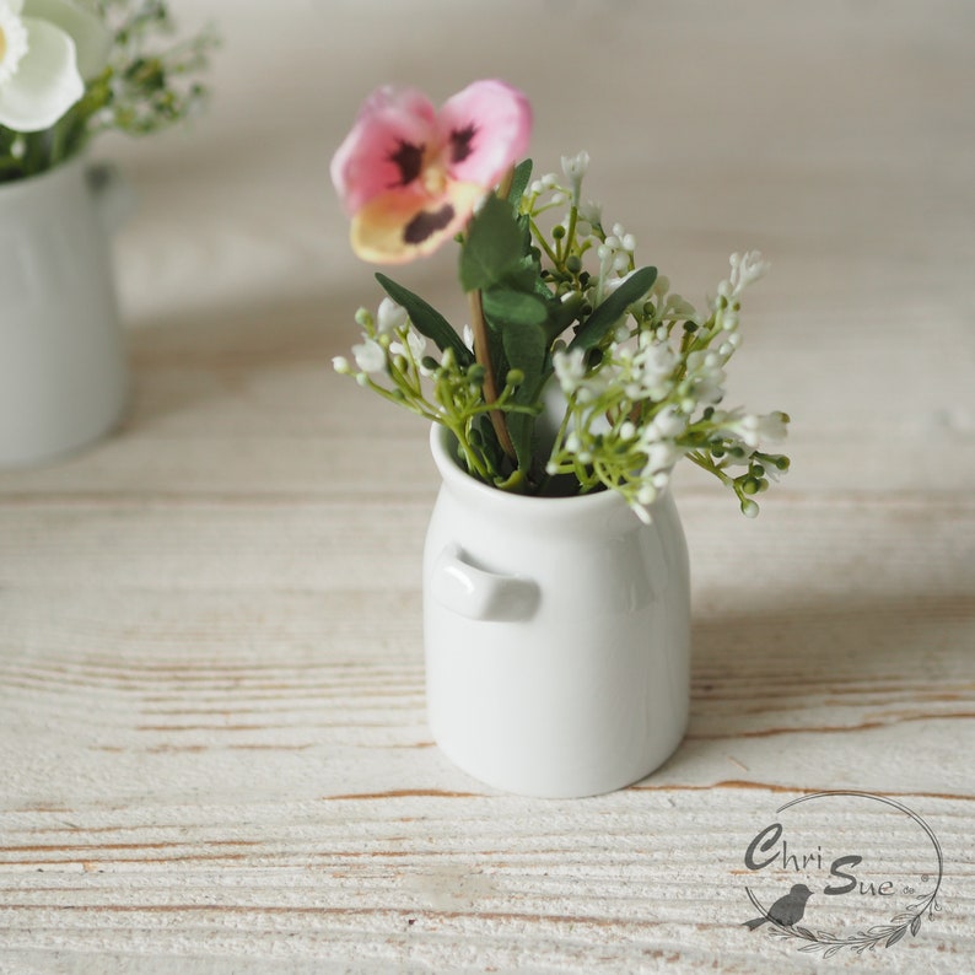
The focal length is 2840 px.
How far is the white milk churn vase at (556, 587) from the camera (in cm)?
62.9
